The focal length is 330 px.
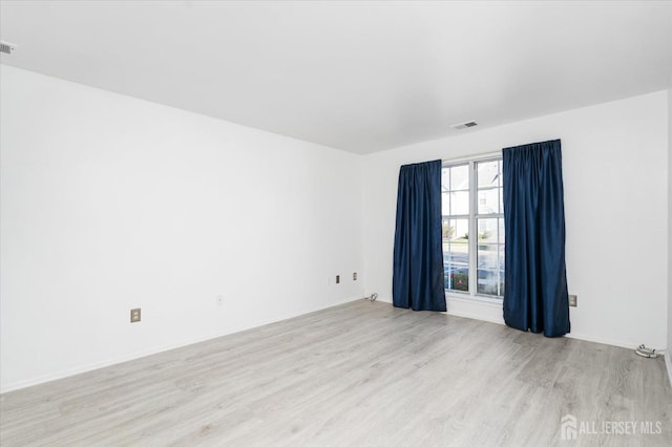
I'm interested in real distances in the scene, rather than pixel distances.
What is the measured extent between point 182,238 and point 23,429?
1.85 metres

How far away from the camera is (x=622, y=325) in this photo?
10.9 feet

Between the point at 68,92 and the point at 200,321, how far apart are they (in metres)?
2.44

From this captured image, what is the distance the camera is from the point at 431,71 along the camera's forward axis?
269 cm

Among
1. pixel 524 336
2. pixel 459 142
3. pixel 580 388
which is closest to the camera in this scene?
pixel 580 388

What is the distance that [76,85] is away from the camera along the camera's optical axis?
2857mm

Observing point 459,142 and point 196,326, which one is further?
point 459,142

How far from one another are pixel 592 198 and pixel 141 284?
4.64m

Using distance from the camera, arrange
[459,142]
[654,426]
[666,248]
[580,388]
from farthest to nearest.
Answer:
[459,142]
[666,248]
[580,388]
[654,426]

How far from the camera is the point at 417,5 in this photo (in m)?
1.88

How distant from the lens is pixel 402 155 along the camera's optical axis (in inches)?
205

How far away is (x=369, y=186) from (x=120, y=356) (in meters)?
4.10

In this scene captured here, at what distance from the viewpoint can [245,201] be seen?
406 cm

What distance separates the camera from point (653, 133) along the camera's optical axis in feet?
10.4

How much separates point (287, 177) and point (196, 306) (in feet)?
6.55

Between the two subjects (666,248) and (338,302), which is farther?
(338,302)

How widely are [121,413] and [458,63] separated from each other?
3455 millimetres

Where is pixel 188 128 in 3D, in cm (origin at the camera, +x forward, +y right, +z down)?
(355, -157, -101)

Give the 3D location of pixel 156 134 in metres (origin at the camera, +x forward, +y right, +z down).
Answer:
(3.33, -1.79, -0.89)

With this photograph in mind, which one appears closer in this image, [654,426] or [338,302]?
[654,426]

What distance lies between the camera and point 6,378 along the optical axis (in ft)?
8.21

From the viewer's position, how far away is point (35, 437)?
1.97m

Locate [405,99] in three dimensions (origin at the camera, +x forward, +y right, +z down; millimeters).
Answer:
(3254, 682, -1215)
